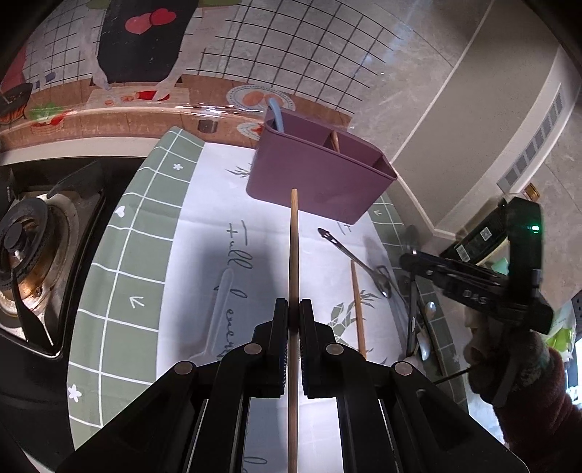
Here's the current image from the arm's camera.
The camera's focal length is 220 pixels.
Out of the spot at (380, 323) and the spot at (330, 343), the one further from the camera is the spot at (380, 323).
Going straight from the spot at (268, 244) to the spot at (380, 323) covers 6.6 inches.
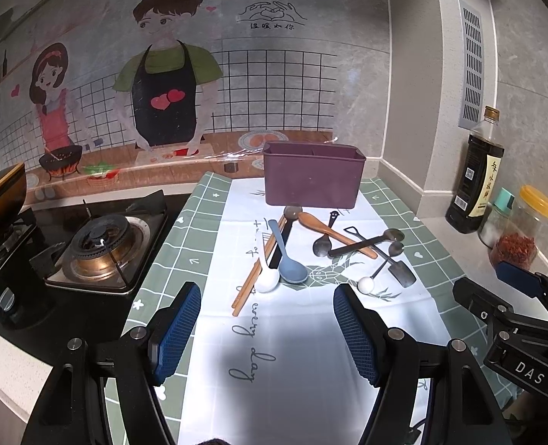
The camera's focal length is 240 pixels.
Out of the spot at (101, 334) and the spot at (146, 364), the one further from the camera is the spot at (101, 334).
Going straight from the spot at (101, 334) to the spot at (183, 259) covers 6.2 inches.
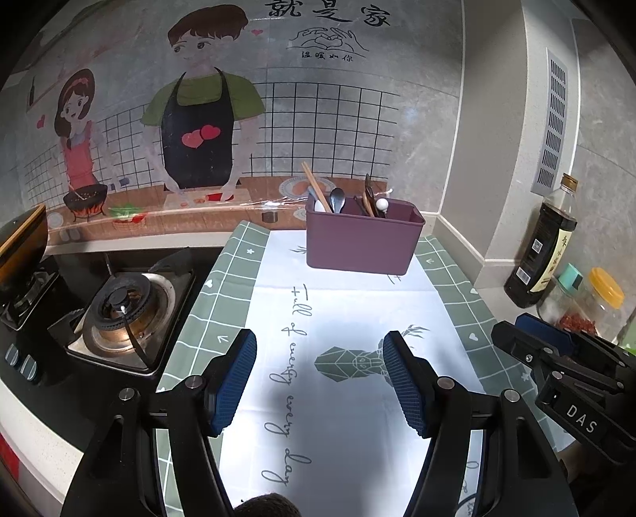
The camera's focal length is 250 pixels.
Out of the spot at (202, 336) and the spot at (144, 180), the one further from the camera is the spot at (144, 180).
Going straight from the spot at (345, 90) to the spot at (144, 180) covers 18.4 inches.
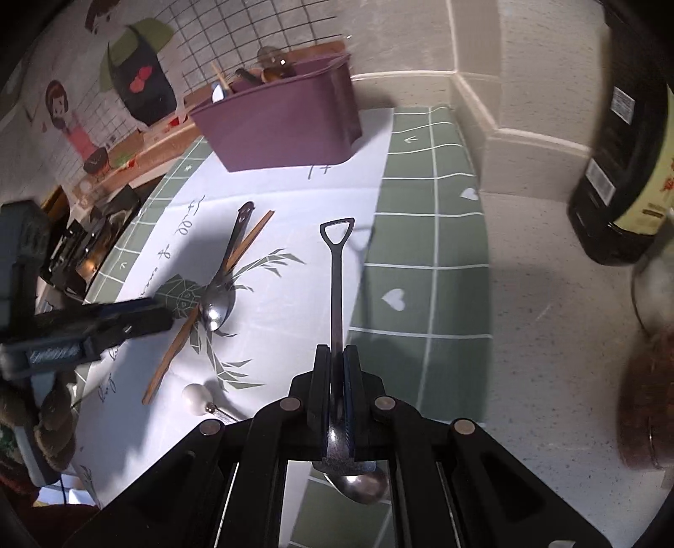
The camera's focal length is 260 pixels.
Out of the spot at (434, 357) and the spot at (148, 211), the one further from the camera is the spot at (148, 211).
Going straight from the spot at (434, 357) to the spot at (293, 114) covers 9.2 inches.
